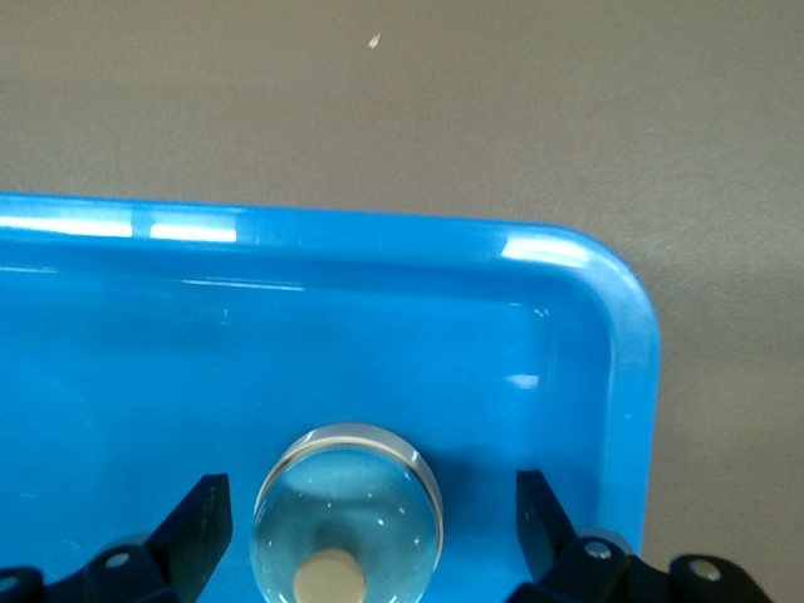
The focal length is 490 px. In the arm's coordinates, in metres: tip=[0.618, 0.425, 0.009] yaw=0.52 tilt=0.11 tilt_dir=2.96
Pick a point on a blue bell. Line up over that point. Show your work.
Blue bell: pixel (348, 515)
Spot straight below the gripper: (372, 480)
Gap right in the image ≈ -0.004 m
Gap up in the image ≈ 0.000 m
Image right, in the arm's axes = (cos(yaw), sin(yaw)) = (cos(0.52), sin(0.52)) = (0.868, 0.497)
Image up, in the arm's axes = (-sin(yaw), cos(yaw)) = (-0.497, 0.868)
Move = gap right × image right + gap up × image up = -0.004 × (0.868, 0.497) + 0.000 × (-0.497, 0.868) = (-0.003, -0.002) m
New position = tip + move = (0.618, 0.425) + (-0.003, -0.002) = (0.615, 0.423) m
Length of the move = √((-0.003)² + (-0.002)²) = 0.004 m
Lined up before moving (within 0.02 m)? 0.004 < 0.02, so yes
